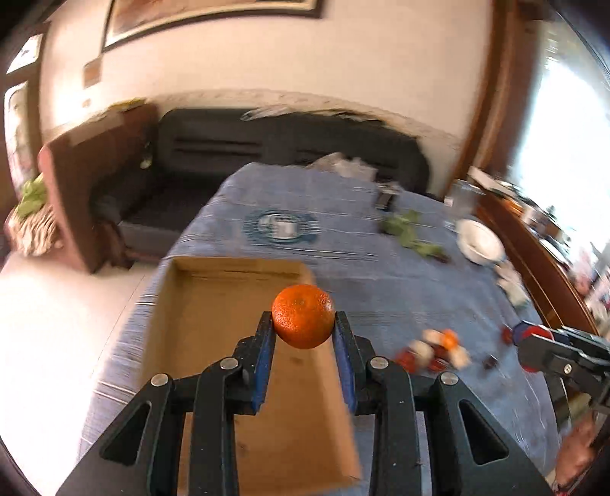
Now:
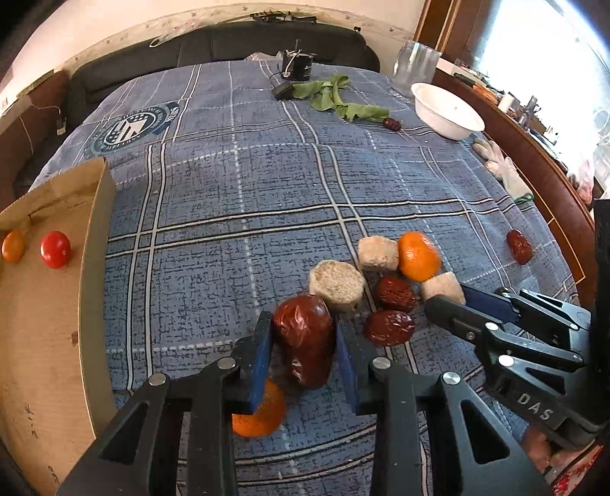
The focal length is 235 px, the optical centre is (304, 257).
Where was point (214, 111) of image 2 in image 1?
[343, 235]
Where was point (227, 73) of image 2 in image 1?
[336, 191]
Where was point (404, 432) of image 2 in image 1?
on the gripper
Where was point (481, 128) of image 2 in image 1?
[501, 256]
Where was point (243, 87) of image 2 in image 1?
[355, 216]
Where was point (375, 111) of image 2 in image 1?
[436, 249]
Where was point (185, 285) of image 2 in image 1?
hidden
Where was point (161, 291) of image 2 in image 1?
hidden
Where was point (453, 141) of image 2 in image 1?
[480, 266]
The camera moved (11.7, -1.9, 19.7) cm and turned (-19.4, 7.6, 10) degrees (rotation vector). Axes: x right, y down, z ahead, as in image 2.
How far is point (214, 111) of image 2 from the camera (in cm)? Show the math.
Match in image 1: (343, 235)
Lens distortion: too large to triangulate
Estimated depth ≈ 25.2 cm
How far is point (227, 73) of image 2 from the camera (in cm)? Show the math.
Match in image 1: (336, 191)
Lens distortion: too large to triangulate
Estimated depth ≈ 35.7 cm
